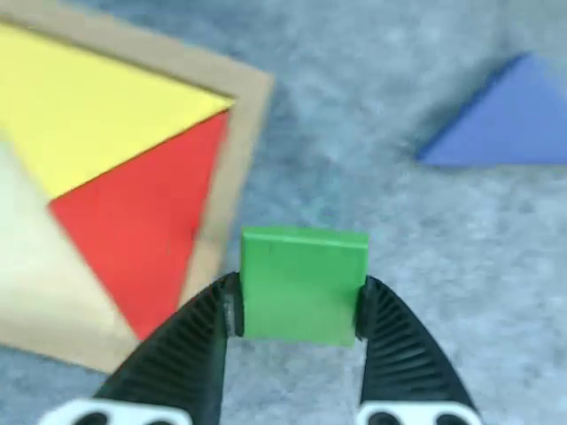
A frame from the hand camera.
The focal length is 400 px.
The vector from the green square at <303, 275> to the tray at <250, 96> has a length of 57 millimeters.
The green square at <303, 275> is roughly 34 millimeters across.
